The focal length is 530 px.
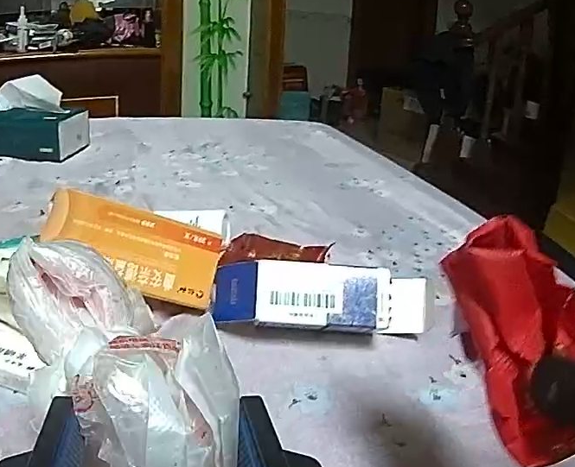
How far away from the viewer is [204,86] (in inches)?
54.70

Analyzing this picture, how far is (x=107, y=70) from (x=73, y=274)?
112.4 centimetres

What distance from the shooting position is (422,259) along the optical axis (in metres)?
0.438

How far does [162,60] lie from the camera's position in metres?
1.192

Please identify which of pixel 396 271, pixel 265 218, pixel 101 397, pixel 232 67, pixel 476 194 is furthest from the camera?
pixel 476 194

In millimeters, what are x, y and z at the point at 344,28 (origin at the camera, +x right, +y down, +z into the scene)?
(611, -1921, 4783)

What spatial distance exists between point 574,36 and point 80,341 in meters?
3.791

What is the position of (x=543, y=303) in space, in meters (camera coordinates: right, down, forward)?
(0.086, 0.021, 0.161)

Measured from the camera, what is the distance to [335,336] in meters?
0.316

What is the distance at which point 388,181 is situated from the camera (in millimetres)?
630

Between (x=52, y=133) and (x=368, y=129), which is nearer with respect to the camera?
(x=52, y=133)

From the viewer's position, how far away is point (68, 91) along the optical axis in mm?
1113

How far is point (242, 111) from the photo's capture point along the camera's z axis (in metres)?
1.451

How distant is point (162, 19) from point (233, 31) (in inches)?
9.64

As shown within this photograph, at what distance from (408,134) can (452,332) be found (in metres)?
3.604

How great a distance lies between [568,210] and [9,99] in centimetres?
220.1

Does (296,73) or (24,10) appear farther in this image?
(296,73)

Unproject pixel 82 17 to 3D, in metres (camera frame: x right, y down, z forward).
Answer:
(-0.460, -0.527, 1.129)

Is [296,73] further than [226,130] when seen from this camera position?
Yes

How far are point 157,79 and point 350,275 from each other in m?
1.043

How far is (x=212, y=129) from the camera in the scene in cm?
79.1

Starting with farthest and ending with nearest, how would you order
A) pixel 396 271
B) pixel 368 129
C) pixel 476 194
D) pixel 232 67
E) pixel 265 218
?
pixel 368 129
pixel 476 194
pixel 232 67
pixel 265 218
pixel 396 271

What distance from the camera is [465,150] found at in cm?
343.5
